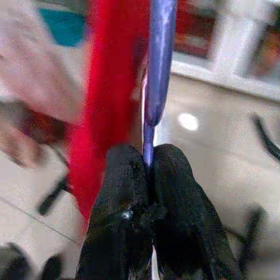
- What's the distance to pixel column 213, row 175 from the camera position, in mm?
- 872 mm
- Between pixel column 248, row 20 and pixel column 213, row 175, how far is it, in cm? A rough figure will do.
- 58 cm
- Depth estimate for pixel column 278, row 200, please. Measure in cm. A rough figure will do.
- 83 cm
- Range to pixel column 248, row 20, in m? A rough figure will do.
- 0.87 m
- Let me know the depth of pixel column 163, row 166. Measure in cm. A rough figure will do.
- 8 cm
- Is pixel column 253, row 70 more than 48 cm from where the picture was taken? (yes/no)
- yes
